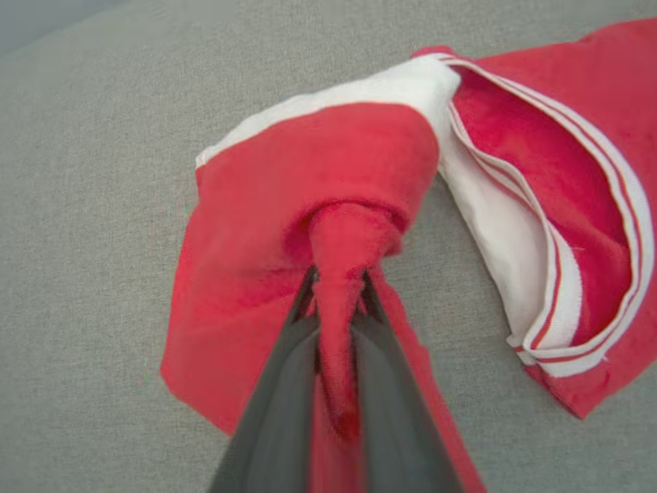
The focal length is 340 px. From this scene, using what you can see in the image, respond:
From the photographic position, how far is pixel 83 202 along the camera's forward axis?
0.25 metres

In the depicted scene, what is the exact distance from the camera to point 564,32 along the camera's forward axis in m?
0.21

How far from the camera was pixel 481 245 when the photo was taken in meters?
0.18

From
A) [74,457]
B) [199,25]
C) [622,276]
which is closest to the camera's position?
[622,276]

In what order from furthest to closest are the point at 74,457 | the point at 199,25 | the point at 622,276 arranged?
the point at 199,25 → the point at 74,457 → the point at 622,276

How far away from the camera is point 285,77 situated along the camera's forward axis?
241mm

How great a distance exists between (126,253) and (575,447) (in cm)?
29.0

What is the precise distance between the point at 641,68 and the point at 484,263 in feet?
0.40

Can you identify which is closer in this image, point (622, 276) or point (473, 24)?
point (622, 276)

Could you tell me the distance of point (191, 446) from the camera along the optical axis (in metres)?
0.20

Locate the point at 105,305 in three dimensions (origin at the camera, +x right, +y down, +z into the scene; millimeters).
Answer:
(-153, 41, 228)

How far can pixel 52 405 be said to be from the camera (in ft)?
0.74

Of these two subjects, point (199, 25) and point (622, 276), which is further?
point (199, 25)

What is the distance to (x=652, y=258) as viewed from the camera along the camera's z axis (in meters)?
0.15

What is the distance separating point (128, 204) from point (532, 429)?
288 mm

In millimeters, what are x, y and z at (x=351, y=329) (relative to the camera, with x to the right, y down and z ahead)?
(6, 19, 79)

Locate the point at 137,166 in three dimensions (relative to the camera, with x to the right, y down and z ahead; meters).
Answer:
(-0.141, -0.059, 0.247)

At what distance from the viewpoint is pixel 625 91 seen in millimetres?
162

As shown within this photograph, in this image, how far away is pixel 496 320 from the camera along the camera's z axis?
0.18 meters

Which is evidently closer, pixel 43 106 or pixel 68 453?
pixel 68 453

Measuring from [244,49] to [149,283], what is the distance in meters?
0.19

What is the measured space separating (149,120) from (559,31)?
0.955 feet

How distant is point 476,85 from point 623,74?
73 mm
